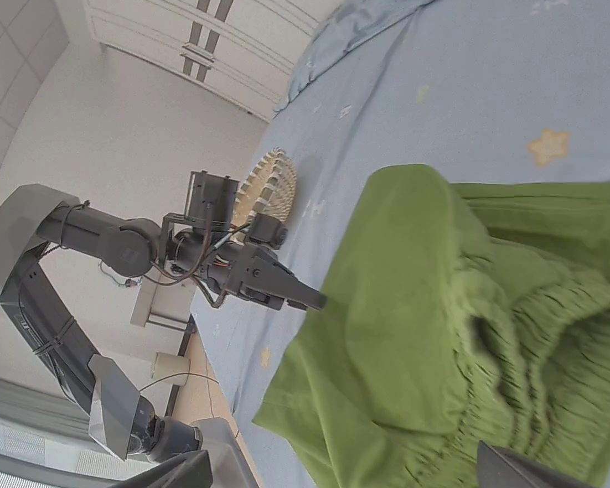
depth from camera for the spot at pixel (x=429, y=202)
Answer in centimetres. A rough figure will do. About 18cm
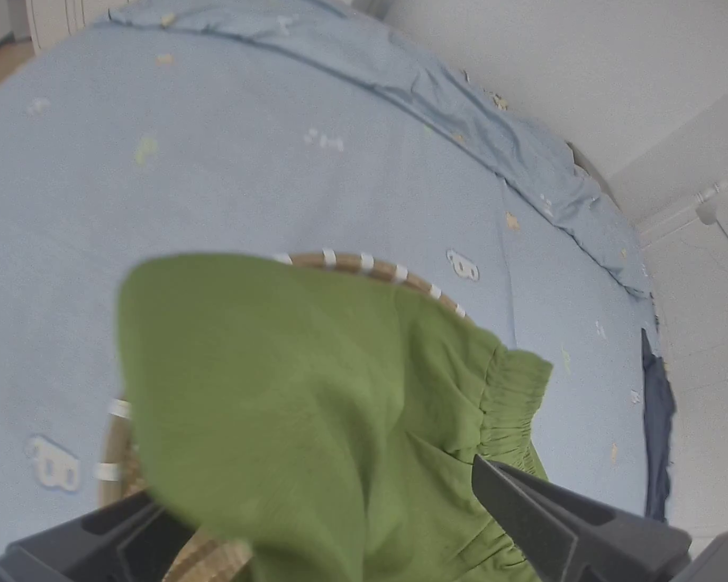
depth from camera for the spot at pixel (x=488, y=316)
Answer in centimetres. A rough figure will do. About 31cm
